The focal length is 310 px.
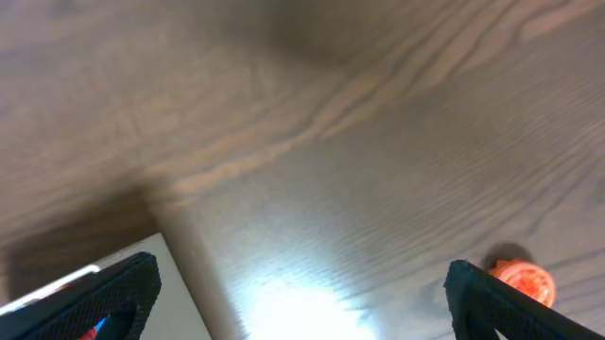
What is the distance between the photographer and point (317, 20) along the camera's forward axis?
31.4 centimetres

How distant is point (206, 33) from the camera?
318 millimetres

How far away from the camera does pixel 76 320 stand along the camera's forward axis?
0.066 m

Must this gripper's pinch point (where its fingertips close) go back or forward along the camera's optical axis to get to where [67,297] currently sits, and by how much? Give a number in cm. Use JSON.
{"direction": "back", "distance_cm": 2.6}

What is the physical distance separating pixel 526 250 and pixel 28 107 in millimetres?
538

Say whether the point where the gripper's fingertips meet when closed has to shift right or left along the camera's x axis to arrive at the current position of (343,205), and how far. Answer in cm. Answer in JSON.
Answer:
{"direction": "right", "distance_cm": 4.5}

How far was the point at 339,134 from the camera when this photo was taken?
313mm

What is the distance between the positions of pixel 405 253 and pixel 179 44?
0.317m

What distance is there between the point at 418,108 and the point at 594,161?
18.2 centimetres

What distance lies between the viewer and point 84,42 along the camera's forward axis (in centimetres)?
32.1

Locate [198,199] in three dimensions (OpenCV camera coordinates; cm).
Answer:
(-10.5, 3.2, 31.8)

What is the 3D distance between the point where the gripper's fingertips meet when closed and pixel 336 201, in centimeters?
22.1

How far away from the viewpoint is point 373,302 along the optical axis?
311 mm

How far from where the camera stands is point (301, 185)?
0.314 meters

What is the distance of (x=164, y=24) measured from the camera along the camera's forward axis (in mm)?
319

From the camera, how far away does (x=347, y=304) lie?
312mm

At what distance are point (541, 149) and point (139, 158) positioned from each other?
411 millimetres

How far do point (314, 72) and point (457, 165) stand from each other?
0.173 m

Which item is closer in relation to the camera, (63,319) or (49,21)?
(63,319)

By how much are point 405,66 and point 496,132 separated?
11.4 centimetres

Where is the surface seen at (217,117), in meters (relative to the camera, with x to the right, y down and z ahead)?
(-0.085, -0.053, 0.317)

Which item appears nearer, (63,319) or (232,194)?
(63,319)

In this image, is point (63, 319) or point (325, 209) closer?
point (63, 319)

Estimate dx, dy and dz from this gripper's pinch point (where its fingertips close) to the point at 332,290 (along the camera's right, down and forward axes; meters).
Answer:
(0.033, 0.090, 0.218)

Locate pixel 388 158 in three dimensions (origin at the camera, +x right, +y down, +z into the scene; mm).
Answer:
(90, -11, 311)
